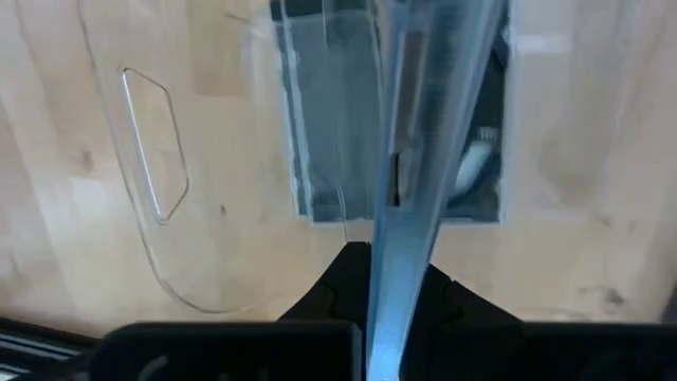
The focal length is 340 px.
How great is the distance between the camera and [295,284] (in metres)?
0.306

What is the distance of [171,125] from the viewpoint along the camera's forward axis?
0.263 m

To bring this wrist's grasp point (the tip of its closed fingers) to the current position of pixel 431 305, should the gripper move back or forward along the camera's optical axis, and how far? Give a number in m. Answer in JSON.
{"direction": "back", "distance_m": 0.044}

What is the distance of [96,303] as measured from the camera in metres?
0.369

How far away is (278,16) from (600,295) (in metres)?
0.304

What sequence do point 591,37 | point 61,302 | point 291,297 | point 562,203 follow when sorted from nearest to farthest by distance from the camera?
point 591,37
point 562,203
point 291,297
point 61,302

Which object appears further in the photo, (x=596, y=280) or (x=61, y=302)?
(x=61, y=302)

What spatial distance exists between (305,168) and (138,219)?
0.563 ft

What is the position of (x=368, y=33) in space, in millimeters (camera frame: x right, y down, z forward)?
(18, -97, 208)

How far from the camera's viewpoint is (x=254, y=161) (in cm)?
26.2

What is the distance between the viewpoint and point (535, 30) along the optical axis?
193mm

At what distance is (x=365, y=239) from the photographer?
0.272 m

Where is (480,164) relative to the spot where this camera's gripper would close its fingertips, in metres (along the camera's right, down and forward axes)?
(0.085, -0.037, 0.121)

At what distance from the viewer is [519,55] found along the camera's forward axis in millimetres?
200

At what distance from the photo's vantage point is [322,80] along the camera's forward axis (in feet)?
0.742

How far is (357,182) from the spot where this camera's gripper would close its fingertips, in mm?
145

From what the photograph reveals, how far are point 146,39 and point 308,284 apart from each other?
227 mm

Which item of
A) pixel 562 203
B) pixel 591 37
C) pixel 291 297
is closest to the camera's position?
pixel 591 37

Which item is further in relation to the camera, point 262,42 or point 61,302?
point 61,302

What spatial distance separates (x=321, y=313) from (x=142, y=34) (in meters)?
0.259

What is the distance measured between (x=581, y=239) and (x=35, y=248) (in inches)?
19.65

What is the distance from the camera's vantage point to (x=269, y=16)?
21.7 cm

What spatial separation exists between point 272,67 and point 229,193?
108 mm

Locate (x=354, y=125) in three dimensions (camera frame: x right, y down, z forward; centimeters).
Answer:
(1.1, -4.6, 23.4)

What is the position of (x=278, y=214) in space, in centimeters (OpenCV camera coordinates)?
(-4.9, 1.8, 27.8)

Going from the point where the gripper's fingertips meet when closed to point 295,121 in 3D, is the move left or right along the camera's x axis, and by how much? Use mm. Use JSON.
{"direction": "left", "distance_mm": 41}

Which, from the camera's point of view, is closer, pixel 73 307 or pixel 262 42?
pixel 262 42
